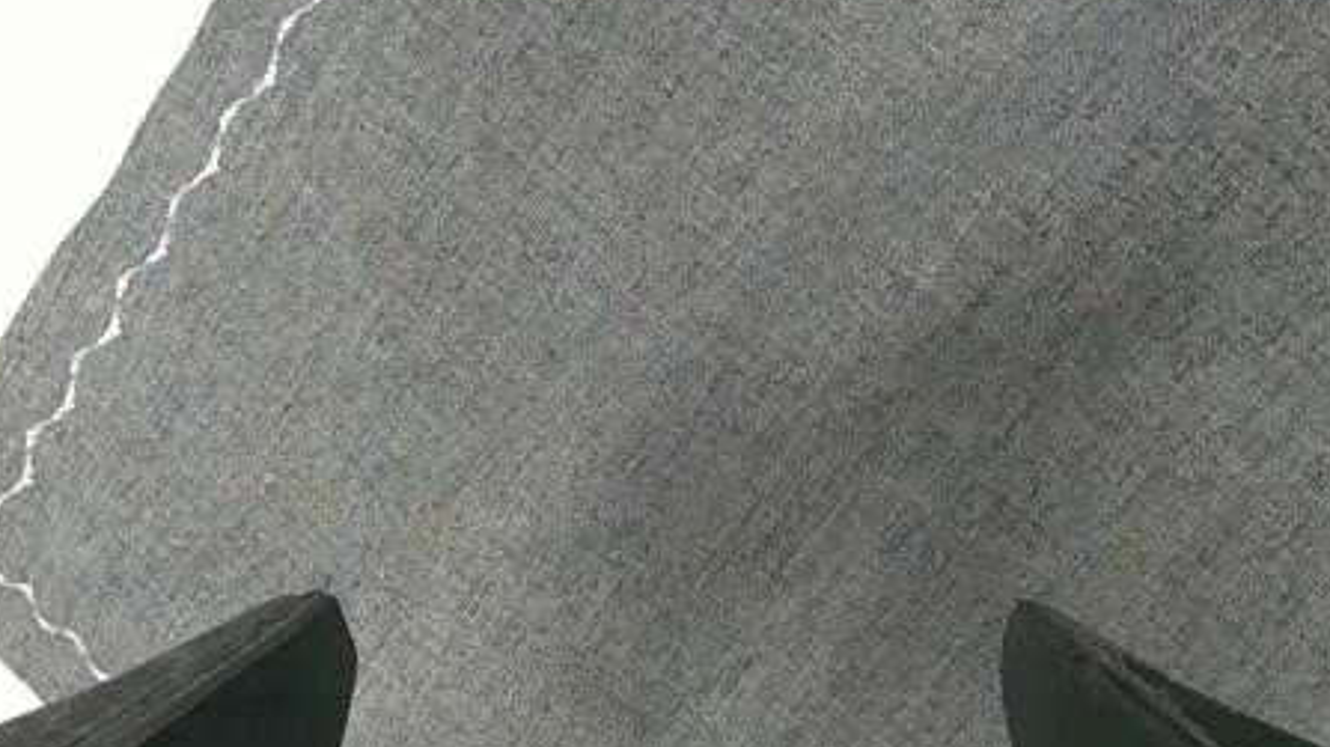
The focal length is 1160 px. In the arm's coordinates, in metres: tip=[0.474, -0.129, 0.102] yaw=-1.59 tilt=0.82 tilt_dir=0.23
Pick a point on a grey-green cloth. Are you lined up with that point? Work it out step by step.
Grey-green cloth: at (801, 218)
Going straight down, the gripper lands at: (788, 531)
Gap right in the picture ≈ 0.002 m
Gap up in the picture ≈ 0.061 m
Picture right, in the arm's axes = (cos(yaw), sin(yaw)) = (cos(-1.59), sin(-1.59)) = (-0.019, -1.000)
Picture up, in the arm's axes = (-sin(yaw), cos(yaw)) = (1.000, -0.019)
Move = gap right × picture right + gap up × picture up = 0.002 × (-0.019, -1.000) + 0.061 × (1.000, -0.019) = (0.061, -0.003) m
New position = tip + move = (0.474, -0.129) + (0.061, -0.003) = (0.535, -0.132) m
Distance to move = √(0.061² + (-0.003)²) = 0.061 m
Lined up (within 0.02 m)? 0.061 ≥ 0.02, so no
